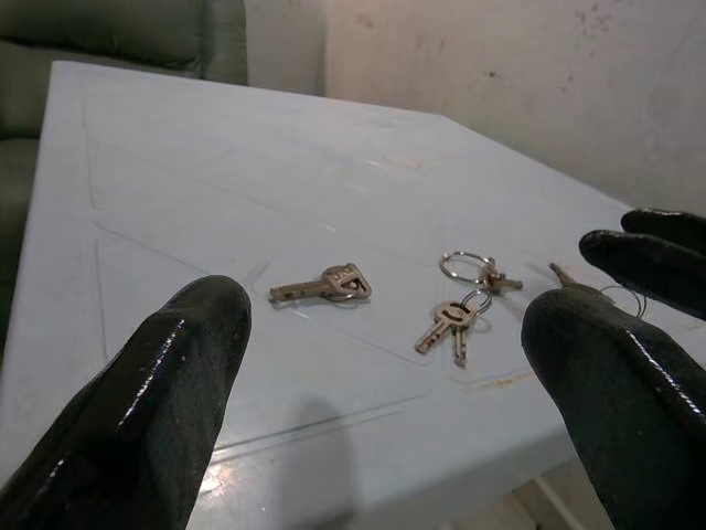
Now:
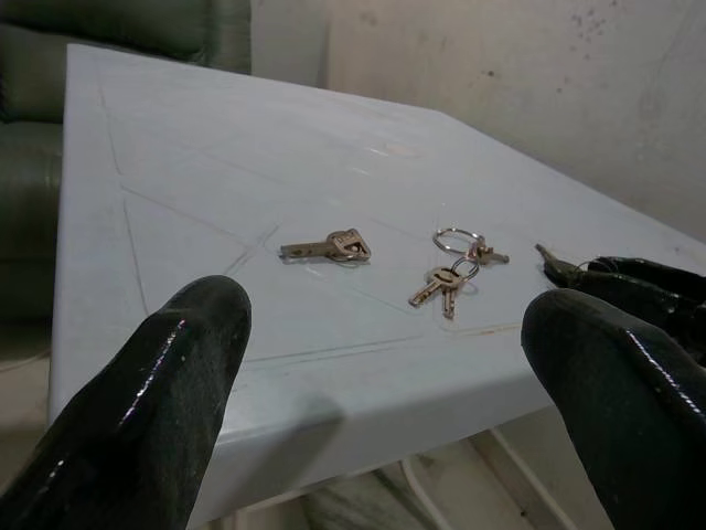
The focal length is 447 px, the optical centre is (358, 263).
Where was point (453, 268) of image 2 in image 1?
[463, 303]
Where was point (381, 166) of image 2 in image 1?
[380, 180]
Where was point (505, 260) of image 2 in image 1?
[518, 285]
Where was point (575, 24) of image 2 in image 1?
[578, 21]
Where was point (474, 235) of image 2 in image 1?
[485, 259]
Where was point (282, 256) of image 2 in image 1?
[273, 300]
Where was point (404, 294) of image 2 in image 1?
[409, 338]
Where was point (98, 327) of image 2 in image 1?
[48, 413]
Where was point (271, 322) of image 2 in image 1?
[257, 389]
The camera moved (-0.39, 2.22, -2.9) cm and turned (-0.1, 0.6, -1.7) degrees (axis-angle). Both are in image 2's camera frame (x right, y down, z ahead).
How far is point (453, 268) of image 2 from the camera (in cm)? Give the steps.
Match in image 1: (463, 303)
Lens distortion: small
Corrected for the turn = (463, 303) rotated by (0.1, -0.6, 1.7) degrees = (457, 305)
Shift in y = 305 - 268 = 37 px
Pixels from centre = 305 - 263 = 42 px
Depth = (focal length * move down - pixels from centre * move ahead) / shift = (447 * 2.22 - 42 * (-2.9)) / 37 = (992.34 - (-121.8)) / 37 = 1114.14 / 37 = 30.1 cm
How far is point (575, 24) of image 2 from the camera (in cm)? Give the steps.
Match in image 1: (578, 21)
Lens distortion: small
Corrected for the turn = (578, 21) rotated by (0.1, -0.6, 1.7) degrees = (579, 28)
Shift in x = 579 - 575 = 4 px, too small to triangulate
Estimated depth: about 94.4 cm
